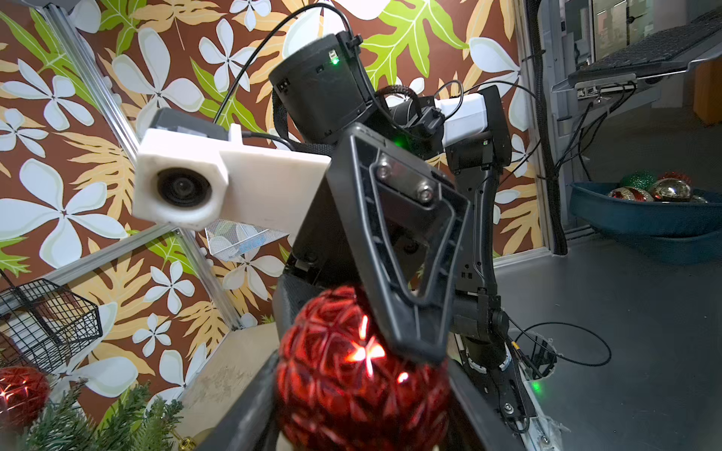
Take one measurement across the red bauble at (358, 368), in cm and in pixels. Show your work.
True size ≈ 4.5 cm
Opposite edges: (278, 368), (446, 368)
Size in the image = 446 - 278 = 168 px
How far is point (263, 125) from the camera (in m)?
0.660
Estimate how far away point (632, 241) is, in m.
0.548
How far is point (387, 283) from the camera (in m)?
0.070
